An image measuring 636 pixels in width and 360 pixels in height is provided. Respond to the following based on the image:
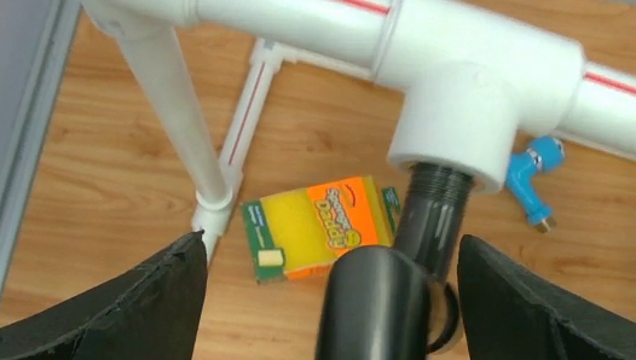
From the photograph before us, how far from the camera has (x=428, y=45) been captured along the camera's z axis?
0.158 m

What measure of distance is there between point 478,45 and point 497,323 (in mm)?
86

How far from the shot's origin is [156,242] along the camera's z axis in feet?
1.733

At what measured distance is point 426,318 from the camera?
125 millimetres

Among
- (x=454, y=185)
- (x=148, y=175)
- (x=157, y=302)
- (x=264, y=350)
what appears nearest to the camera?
(x=157, y=302)

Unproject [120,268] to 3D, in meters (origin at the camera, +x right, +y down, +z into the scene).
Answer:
(-0.194, 0.087, 0.519)

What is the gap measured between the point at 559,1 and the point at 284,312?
50.3 centimetres

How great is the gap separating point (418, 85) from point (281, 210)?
1.077ft

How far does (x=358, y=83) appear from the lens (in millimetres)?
590

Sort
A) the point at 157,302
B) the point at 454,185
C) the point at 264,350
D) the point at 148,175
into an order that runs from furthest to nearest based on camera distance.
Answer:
the point at 148,175
the point at 264,350
the point at 454,185
the point at 157,302

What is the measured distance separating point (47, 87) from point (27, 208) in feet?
0.449

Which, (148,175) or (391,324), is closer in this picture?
(391,324)

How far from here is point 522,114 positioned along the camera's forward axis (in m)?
0.162

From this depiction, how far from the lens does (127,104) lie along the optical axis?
0.565 m

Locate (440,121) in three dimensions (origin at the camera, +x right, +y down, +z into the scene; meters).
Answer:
(0.037, -0.017, 0.154)

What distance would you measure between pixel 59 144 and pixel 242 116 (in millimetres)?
191

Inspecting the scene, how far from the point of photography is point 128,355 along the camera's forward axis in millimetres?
92

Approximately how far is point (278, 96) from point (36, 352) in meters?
0.525

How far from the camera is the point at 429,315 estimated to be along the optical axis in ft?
0.424

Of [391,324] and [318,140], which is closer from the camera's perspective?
[391,324]

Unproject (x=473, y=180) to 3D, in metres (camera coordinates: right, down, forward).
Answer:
(0.048, 0.000, 0.160)

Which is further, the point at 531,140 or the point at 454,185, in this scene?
the point at 531,140

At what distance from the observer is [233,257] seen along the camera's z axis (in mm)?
529
